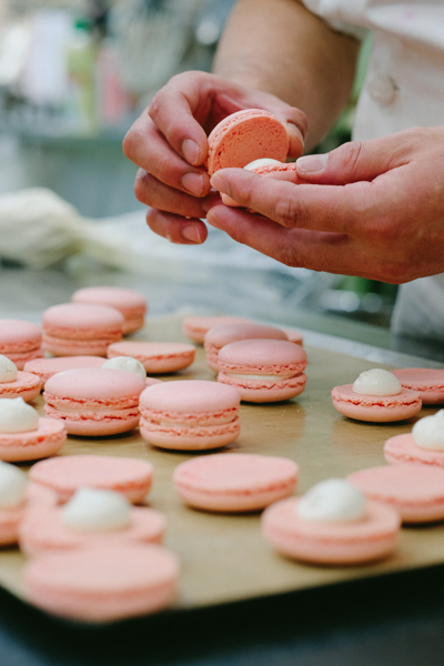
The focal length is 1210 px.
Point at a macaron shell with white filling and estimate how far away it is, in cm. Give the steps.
Position in the image: (332, 534)
Opposite edges: (262, 531), (396, 537)
Size in the image = √((396 - 262)² + (537 - 531)²) = 134 px
Physical size ≈ 4.6 cm
Distance from the camera = focal length · physical size / size in the image = 1210 · 4.6 / 134 = 41.5 cm
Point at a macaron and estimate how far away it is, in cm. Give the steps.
Position in the image: (102, 582)
Opposite edges: (23, 585), (178, 578)
Size in the image = √((178 - 23)² + (585 - 578)²) = 155 px
Physical size ≈ 4.9 cm
Distance from the camera = focal length · physical size / size in the image = 1210 · 4.9 / 155 = 38.3 cm
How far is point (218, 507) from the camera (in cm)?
45.6
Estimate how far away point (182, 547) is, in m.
0.435
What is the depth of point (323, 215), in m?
0.531
